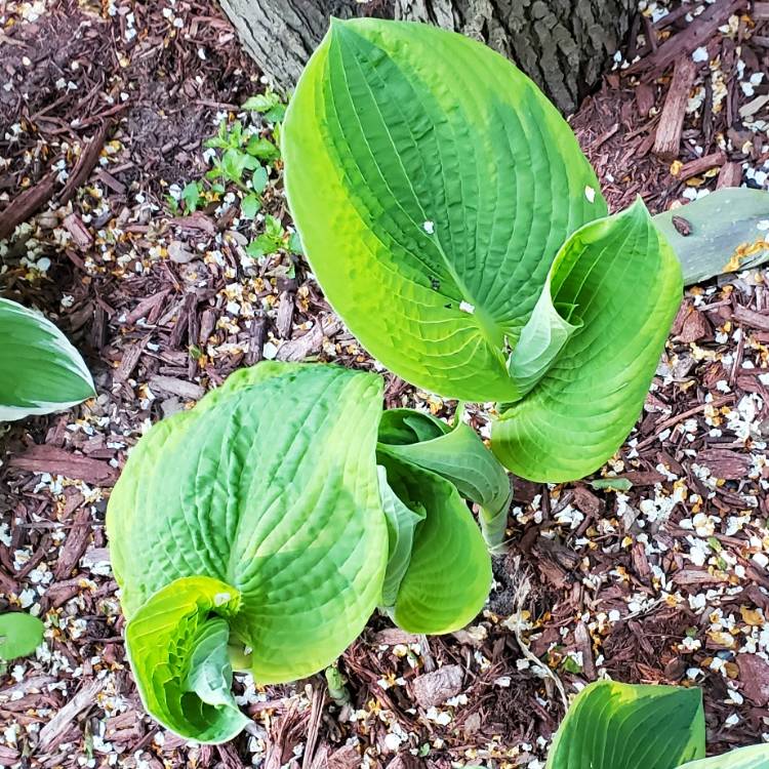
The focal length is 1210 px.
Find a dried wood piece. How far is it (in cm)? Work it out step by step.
Location: (65, 464)
Endpoints: (11, 456), (116, 475)
Size in pixels = √((116 − 11)² + (475 − 456)²) = 107 px
True size ≈ 7.0 cm
Distance = focal length × true size ÷ size in pixels = 1210 × 7.0 ÷ 107 = 79.2 cm
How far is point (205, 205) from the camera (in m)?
0.833
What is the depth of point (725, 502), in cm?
70.5
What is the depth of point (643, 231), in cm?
48.6
